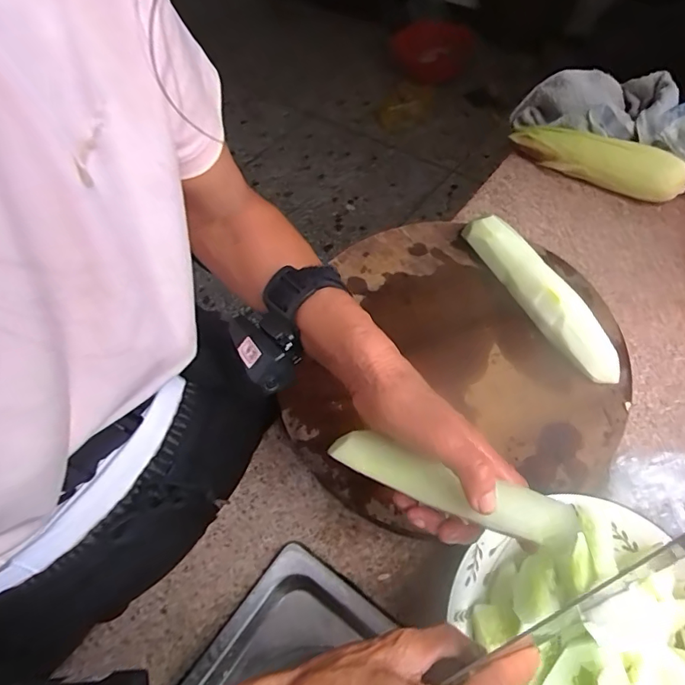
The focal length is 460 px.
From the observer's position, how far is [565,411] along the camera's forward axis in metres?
0.423

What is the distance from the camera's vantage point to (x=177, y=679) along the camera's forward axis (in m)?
0.393

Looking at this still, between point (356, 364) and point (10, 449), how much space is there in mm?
183

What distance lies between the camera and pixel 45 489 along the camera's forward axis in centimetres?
29.1

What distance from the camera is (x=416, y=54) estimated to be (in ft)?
6.909

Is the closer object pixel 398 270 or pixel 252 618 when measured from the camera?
pixel 252 618

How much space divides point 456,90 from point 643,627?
2267 mm

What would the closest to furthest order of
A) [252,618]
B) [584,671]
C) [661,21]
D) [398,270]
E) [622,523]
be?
1. [584,671]
2. [622,523]
3. [252,618]
4. [398,270]
5. [661,21]

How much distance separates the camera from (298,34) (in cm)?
209.5

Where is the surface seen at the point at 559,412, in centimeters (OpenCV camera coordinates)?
(21.6, 6.8, 42.4)

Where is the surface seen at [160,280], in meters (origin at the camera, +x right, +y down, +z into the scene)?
(-0.112, -0.040, 0.313)

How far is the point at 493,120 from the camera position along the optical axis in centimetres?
196.7

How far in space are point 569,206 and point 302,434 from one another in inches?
18.83

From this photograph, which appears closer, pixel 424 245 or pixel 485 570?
pixel 485 570

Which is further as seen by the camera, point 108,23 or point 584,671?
point 584,671

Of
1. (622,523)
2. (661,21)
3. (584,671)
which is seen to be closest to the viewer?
(584,671)

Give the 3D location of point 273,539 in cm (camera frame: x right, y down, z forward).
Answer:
(-5.7, 18.2, 44.3)

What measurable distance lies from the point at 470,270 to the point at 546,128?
0.288 meters

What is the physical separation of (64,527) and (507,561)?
333mm

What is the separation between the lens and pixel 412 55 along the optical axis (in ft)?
6.920

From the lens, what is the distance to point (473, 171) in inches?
71.67

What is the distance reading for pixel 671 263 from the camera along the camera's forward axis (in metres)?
0.526

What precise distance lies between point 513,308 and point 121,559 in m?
0.426
